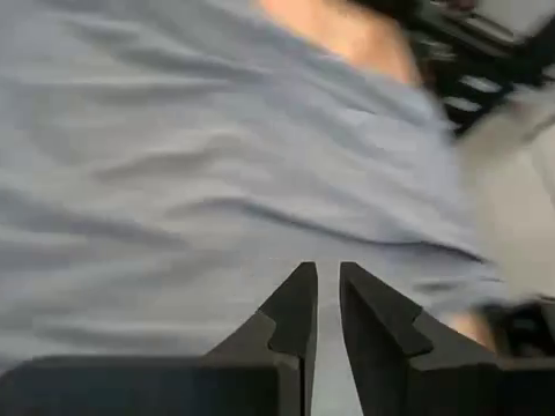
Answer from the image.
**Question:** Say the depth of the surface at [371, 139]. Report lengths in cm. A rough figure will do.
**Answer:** 33 centimetres

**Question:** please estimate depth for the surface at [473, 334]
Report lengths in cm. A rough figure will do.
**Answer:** 25 centimetres

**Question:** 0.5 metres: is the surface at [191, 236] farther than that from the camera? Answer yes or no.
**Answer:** No

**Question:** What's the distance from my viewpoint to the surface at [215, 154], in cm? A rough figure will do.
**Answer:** 25 centimetres

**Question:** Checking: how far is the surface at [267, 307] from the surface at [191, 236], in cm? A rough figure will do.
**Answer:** 15 centimetres

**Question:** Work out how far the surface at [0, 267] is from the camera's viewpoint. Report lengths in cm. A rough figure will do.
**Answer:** 17 centimetres

